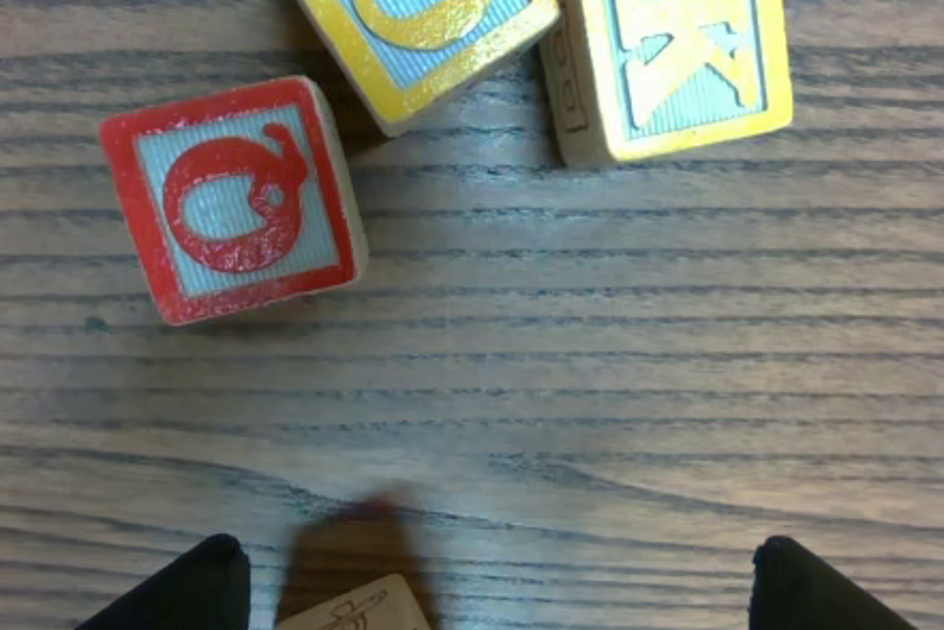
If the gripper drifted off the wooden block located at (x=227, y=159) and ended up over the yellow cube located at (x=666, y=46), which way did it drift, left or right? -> right
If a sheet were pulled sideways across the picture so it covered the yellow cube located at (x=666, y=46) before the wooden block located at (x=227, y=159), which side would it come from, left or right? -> right
